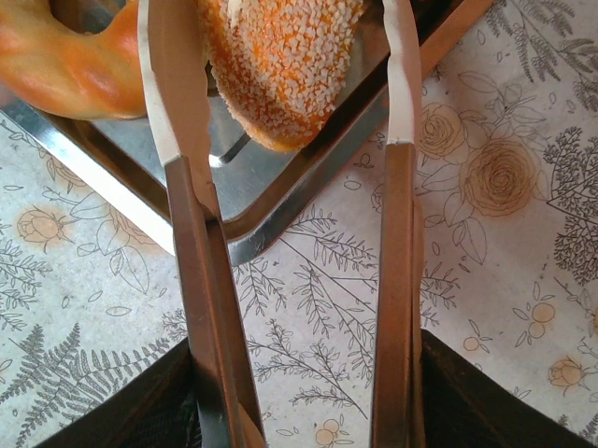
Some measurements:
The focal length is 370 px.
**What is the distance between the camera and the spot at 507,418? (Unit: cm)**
5.4 centimeters

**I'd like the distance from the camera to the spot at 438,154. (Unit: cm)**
18.0 centimeters

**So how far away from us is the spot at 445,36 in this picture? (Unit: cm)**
16.4 centimeters

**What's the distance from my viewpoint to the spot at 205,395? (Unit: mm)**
75 millimeters

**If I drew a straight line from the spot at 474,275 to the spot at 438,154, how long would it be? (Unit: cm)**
6.6 centimeters

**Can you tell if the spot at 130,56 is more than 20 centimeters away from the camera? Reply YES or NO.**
NO

